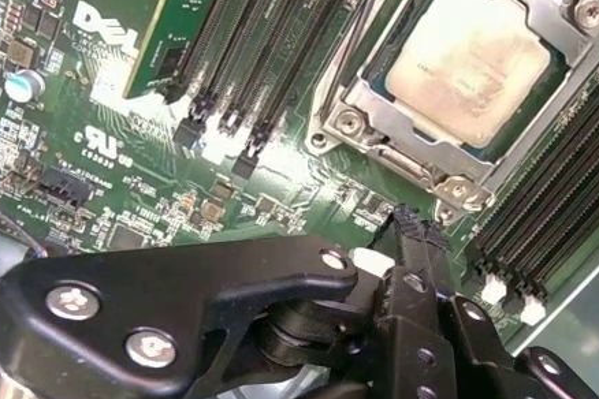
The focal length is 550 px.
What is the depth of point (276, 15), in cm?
16.8
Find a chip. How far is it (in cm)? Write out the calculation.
Position in the image: (469, 64)
Edge pixels: (415, 28), (522, 102)
Size in the image = sqrt((522 - 415)^2 + (102 - 28)^2) = 130 px
True size: about 4.3 cm
Distance = focal length * true size / size in the image = 550 * 4.3 / 130 = 18.2 cm
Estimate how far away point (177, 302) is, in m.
0.080
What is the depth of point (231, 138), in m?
0.190
